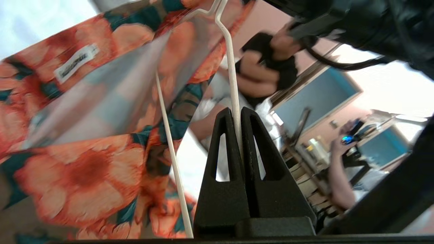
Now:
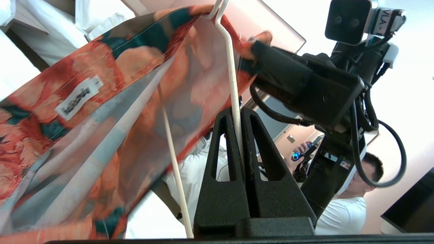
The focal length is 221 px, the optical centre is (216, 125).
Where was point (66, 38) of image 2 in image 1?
out of view
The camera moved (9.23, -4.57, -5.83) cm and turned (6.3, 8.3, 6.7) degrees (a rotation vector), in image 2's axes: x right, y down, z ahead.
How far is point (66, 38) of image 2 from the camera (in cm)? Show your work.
In image 1: out of view, so can't triangulate
Estimated depth ~ 124.3 cm
